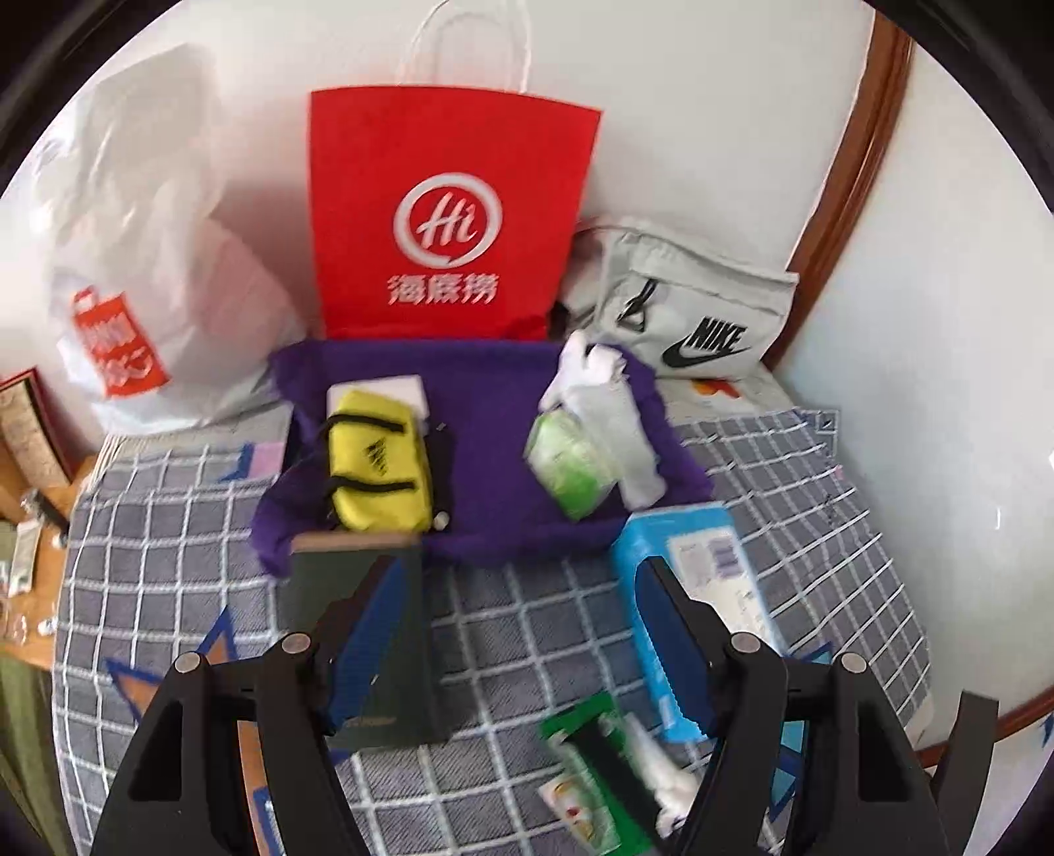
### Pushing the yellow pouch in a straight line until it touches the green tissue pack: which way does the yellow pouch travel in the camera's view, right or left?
right

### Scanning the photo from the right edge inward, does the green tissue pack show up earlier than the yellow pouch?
yes

